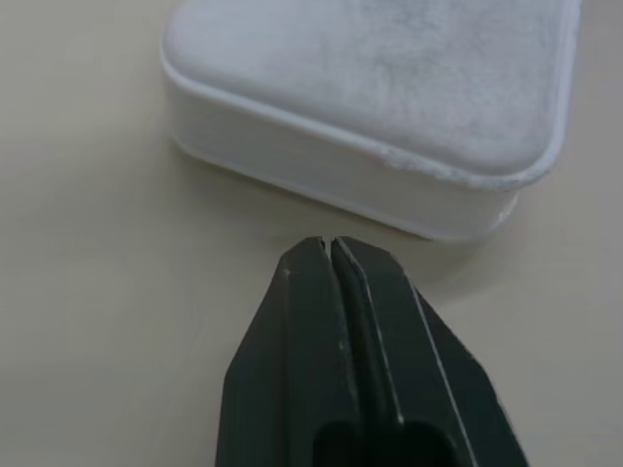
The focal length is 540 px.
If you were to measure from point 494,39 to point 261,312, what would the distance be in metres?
0.075

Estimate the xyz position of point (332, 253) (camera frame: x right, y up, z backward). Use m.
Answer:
(0.003, -0.003, -0.083)

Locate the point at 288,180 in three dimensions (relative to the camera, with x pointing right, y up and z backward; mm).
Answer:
(-5, 11, -115)

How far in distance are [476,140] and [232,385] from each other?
6.2 centimetres

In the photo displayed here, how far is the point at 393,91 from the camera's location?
0.100 m

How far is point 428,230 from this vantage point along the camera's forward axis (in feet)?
0.376

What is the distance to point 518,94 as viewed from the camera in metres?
0.103

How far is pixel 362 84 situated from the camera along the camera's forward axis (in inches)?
3.93

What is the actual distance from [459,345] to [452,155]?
1.61 inches

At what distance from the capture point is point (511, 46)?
109 mm

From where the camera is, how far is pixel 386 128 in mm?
97

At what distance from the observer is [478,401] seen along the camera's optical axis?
0.061 metres

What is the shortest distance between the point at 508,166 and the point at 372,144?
0.024m

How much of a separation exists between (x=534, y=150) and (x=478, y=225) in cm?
2.0

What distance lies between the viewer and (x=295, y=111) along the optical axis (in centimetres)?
9.9

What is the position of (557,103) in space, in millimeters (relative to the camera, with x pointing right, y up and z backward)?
(46, 25, -104)

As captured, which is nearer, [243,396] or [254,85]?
[243,396]

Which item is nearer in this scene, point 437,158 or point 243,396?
point 243,396

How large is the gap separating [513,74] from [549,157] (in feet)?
0.060

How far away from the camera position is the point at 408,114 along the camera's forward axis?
98 millimetres
